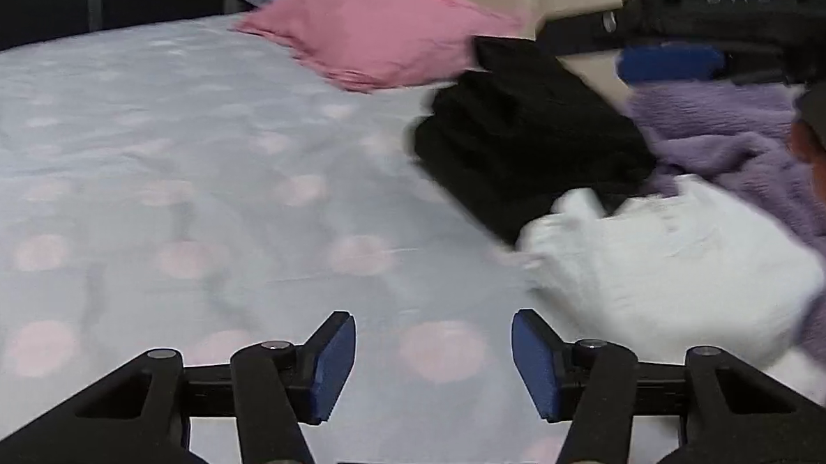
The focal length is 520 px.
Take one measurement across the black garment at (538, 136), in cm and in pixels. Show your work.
True size ~ 20.6 cm
Endpoints: (474, 215), (583, 82)
Size in pixels = sqrt((583 - 474)**2 + (215 - 82)**2) = 172 px
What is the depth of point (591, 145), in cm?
52.7
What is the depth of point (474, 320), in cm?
44.6
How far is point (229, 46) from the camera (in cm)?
114.0
